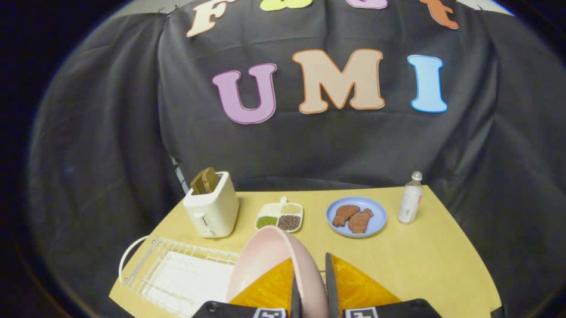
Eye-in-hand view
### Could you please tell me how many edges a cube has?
Twelve edges

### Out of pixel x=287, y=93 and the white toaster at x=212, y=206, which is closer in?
white toaster at x=212, y=206

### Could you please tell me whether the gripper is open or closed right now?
Mostly closed, on a pink dish

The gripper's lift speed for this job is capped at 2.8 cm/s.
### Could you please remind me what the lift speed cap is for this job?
The lift speed is capped at 2.8 cm/s.

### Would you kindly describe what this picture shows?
A gripper with orange fingers holds a pink dish over a yellow table with a rack, a toaster, a divided dish, a plate of brown food and a bottle, in front of a black cloth with colourful letters.

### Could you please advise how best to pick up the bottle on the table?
Grip its sides gently, keeping it upright

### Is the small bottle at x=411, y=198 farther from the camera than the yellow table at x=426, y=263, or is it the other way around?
small bottle

